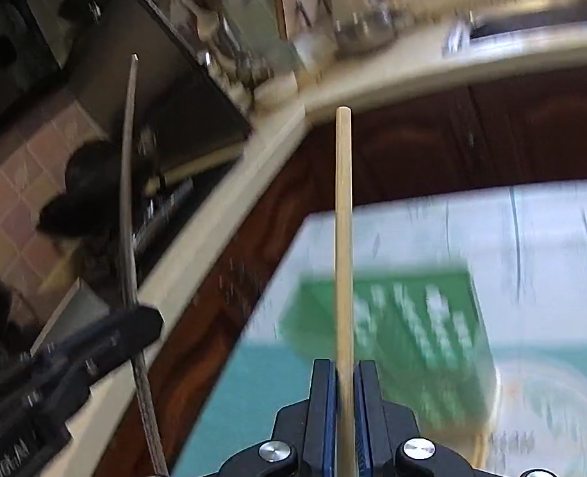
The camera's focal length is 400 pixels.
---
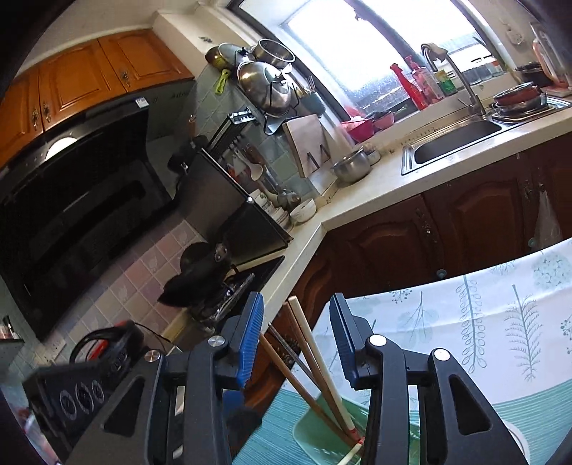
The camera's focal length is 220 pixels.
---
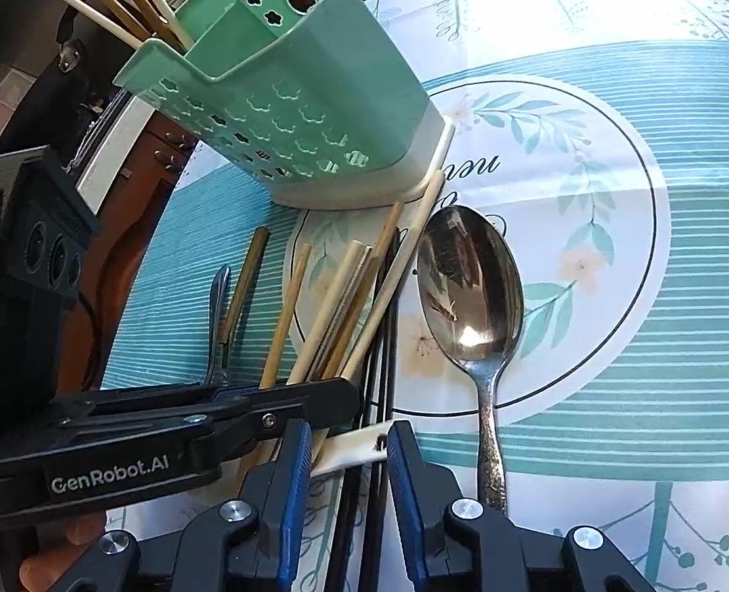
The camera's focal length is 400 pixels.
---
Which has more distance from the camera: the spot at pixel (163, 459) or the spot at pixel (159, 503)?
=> the spot at pixel (159, 503)
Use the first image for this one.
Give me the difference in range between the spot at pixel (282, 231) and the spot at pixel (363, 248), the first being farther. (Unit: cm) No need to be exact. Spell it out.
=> twenty-six centimetres
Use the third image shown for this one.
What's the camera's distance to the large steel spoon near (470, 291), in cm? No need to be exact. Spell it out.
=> fourteen centimetres
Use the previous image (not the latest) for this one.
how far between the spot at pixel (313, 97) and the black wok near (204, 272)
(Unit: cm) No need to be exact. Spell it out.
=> eighty-six centimetres
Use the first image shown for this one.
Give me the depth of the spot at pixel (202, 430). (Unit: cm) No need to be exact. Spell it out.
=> forty-two centimetres
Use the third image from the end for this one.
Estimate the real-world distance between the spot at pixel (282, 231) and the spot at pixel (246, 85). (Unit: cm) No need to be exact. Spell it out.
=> fifty centimetres
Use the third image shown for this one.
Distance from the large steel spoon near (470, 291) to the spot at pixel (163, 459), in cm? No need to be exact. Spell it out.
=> eleven centimetres
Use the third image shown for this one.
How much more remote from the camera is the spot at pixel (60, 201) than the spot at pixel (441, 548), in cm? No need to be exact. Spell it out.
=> four centimetres
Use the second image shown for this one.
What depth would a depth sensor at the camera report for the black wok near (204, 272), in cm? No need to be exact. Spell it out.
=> fifty-six centimetres
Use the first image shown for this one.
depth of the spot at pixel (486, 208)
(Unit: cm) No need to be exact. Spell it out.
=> forty-six centimetres
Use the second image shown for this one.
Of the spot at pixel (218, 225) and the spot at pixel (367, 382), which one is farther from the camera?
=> the spot at pixel (218, 225)
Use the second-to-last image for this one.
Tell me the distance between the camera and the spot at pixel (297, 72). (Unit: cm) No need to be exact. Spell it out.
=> eighty-eight centimetres
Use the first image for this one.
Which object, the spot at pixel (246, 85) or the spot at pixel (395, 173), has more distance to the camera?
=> the spot at pixel (246, 85)
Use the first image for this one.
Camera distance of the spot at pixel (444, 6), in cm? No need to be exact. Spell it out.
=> one hundred one centimetres
